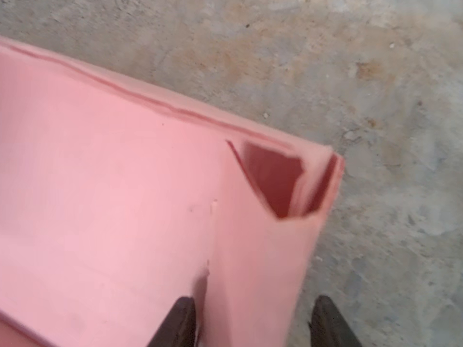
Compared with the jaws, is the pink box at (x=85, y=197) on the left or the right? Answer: Left
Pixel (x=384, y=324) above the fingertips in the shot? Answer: No
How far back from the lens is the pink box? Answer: 115 millimetres
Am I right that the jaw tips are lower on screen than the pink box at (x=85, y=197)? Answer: Yes
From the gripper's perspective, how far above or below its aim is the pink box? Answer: Up 16 millimetres
